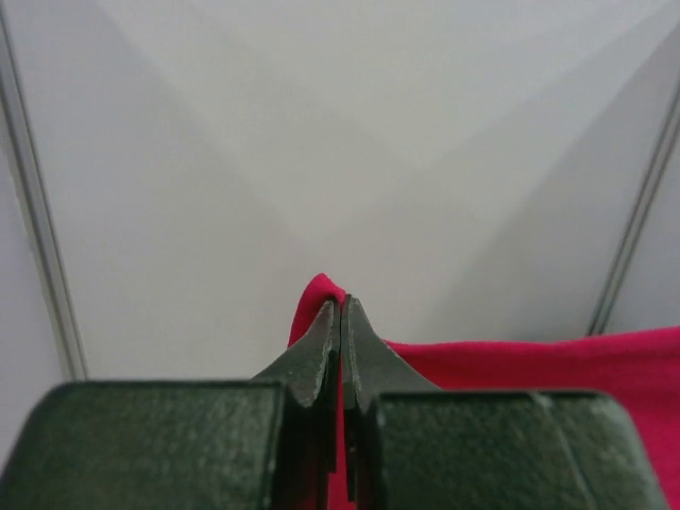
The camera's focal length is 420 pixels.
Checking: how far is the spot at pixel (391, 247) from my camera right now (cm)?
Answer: I'd say 84.1 cm.
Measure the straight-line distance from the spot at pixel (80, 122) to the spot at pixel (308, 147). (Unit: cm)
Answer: Approximately 35.0 cm.
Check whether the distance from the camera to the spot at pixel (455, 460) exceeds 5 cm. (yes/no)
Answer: No.
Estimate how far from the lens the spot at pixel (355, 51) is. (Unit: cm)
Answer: It's about 67.7 cm away.
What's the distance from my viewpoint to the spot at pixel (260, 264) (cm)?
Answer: Close to 78.5 cm.
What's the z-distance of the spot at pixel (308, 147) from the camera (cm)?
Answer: It's roughly 72.1 cm from the lens.
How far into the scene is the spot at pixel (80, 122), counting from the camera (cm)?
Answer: About 61.6 cm from the camera.
